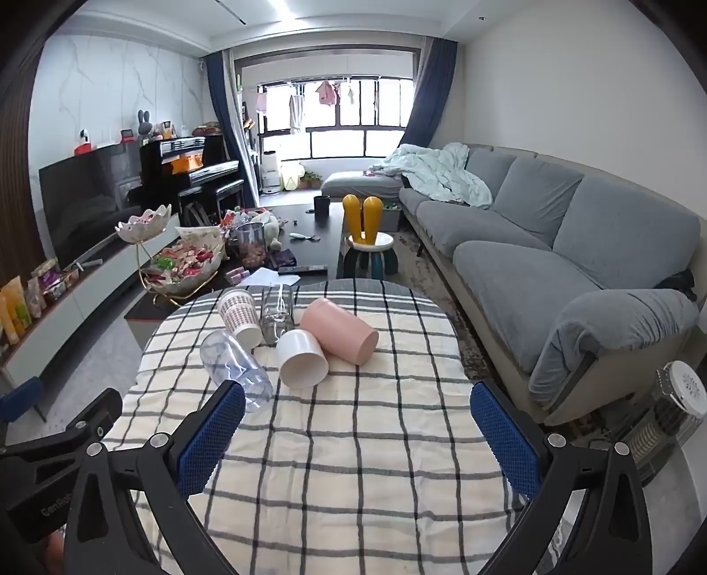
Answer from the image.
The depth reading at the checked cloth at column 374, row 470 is 27 cm.
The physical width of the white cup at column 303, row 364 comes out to 6 cm.
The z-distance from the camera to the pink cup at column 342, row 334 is 39 cm.
